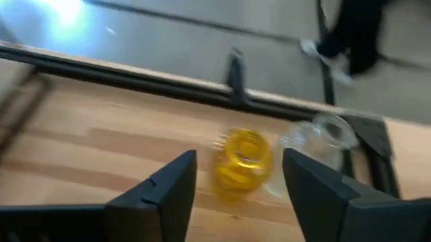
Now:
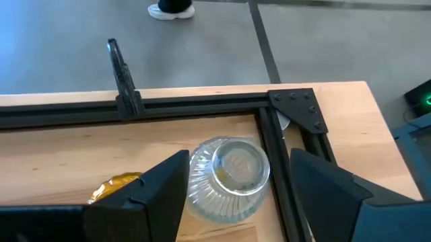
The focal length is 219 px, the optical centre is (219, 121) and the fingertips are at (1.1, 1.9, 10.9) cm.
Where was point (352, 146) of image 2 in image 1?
[417, 179]
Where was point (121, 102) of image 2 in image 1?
[234, 93]
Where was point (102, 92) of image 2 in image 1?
[218, 84]
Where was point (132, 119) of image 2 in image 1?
[236, 106]
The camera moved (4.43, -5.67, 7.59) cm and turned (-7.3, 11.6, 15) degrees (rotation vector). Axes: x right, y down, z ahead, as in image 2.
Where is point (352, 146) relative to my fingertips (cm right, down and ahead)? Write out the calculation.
In image 1: (417, 179)
Lens distortion: small
Without the rotation = (417, 179) rotated by (7.3, -11.6, -15) degrees = (350, 105)
Shift in y = 105 - 146 = -41 px
Pixels from centre = 105 - 121 = -16 px
Depth = (focal length · move down - pixels from centre · move ahead) / shift = (219 · (-5.67) - (-16) · 7.59) / (-41) = (-1241.73 - (-121.44)) / (-41) = -1120.29 / (-41) = 27.3 cm
Right of the camera ≈ 16.8 cm
Down from the camera ≈ 3.1 cm
Offset = (right, down, depth) - fingertips = (16.8, 3.1, 27.3) - (1.1, 1.9, 10.9) = (15.7, 1.2, 16.4) cm
If I closed now, would that point be between the fingertips? no
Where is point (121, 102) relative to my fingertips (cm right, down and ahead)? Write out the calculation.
In image 1: (234, 93)
Lens distortion: small
Without the rotation = (234, 93) rotated by (7.3, -11.6, -15) degrees = (178, 67)
Shift in x = 178 - 121 = 57 px
Pixels from centre = 178 - 219 = -41 px
Depth = (focal length · move right - pixels from centre · move ahead) / shift = (219 · 4.43 - (-41) · 7.59) / 57 = (970.17 - (-311.19)) / 57 = 1281.36 / 57 = 22.5 cm
Right of the camera = (x - centre x) · depth / focal length = (121 - 219) · 22.5 / 219 = -10.1 cm
Down from the camera = (y - centre y) · depth / focal length = (102 - 121) · 22.5 / 219 = -2.0 cm
Offset = (right, down, depth) - fingertips = (-10.1, -2.0, 22.5) - (1.1, 1.9, 10.9) = (-11.2, -3.9, 11.6) cm
If I closed now, would that point be between the fingertips? no
